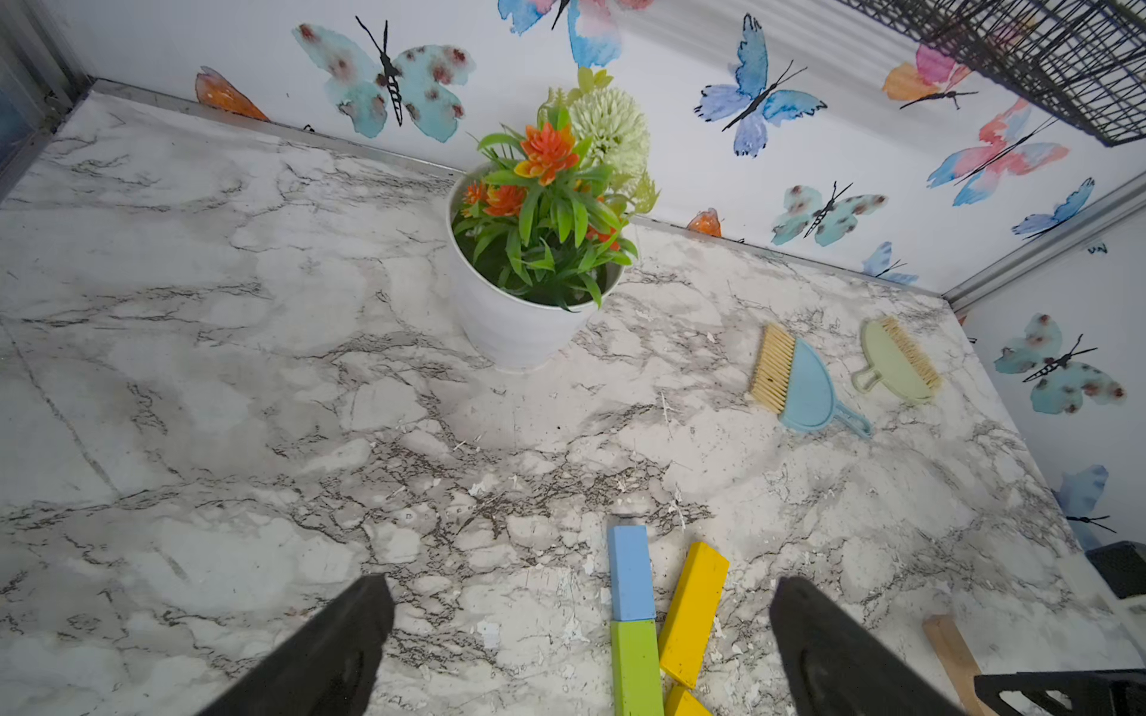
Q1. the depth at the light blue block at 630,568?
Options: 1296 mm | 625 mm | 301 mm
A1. 301 mm

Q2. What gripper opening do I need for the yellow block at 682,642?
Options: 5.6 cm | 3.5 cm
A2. 3.5 cm

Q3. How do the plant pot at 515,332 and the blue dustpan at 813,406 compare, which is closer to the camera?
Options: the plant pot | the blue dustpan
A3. the plant pot

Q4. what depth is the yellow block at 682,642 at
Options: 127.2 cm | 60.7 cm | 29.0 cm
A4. 29.0 cm

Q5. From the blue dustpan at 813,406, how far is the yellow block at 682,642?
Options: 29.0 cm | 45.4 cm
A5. 29.0 cm

